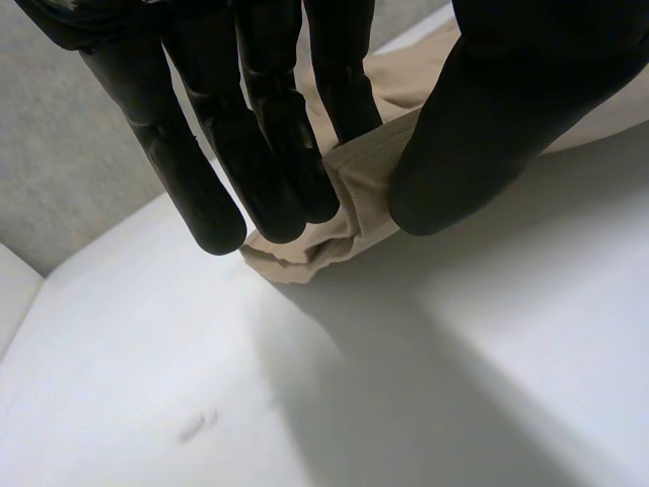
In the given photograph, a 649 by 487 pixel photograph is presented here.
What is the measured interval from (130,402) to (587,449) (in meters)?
0.268

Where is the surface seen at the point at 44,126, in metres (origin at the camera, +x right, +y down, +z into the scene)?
(-0.443, -0.190, 0.620)

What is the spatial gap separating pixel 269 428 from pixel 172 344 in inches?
5.41

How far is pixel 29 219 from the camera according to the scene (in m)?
0.664

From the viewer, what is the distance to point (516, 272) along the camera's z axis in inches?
8.05

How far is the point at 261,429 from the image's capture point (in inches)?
8.07

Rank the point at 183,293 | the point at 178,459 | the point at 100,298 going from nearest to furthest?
1. the point at 178,459
2. the point at 183,293
3. the point at 100,298

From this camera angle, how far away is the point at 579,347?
0.529 ft

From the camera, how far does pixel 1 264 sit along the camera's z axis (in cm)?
60.9

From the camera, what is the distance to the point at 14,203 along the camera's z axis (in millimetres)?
647

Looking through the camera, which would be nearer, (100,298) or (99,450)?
(99,450)

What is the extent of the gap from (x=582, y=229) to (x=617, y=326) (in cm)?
6.2

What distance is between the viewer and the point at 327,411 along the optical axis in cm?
19.5

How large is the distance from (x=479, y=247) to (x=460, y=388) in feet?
0.297

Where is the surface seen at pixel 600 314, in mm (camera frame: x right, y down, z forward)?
(117, 28, 167)

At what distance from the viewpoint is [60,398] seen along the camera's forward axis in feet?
1.073

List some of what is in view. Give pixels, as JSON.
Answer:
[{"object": "shorts", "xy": [350, 188]}]
